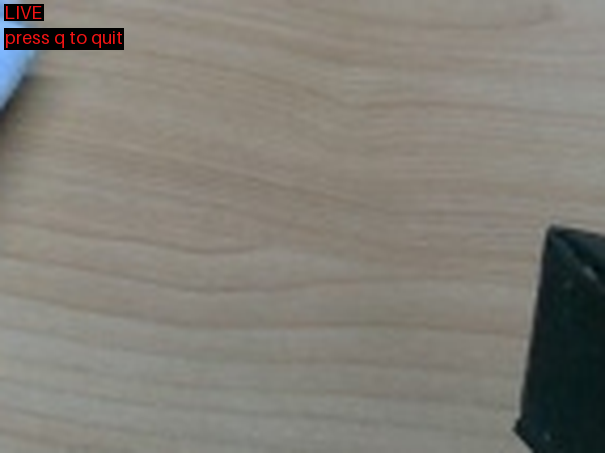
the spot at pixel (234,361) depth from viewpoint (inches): 7.0
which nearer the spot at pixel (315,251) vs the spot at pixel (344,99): spot at pixel (315,251)
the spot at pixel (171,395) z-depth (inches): 6.8
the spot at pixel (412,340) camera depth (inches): 7.3
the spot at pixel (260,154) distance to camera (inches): 8.4
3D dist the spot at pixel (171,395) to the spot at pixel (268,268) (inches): 1.4
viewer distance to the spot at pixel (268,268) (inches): 7.6
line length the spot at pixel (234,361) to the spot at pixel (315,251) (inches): 1.3
